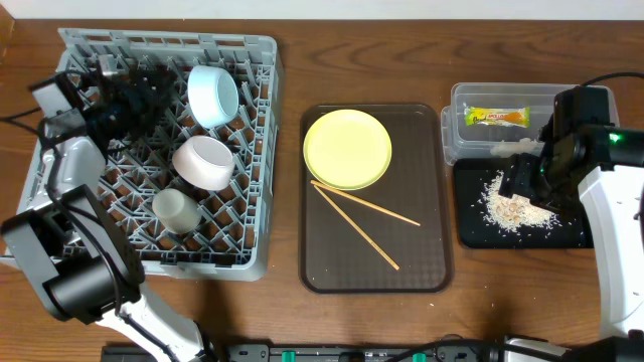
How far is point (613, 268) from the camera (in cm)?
44.5
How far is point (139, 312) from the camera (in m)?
0.548
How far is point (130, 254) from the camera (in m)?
0.526
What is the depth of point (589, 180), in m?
0.494
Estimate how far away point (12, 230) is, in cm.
46.8
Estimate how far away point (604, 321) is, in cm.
44.0
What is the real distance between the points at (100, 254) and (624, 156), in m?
0.563
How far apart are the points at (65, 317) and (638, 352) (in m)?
0.551
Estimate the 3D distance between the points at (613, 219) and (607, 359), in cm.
13.7
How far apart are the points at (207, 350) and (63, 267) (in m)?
0.287
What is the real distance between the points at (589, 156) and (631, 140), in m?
0.048
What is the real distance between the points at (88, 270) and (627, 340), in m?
0.520
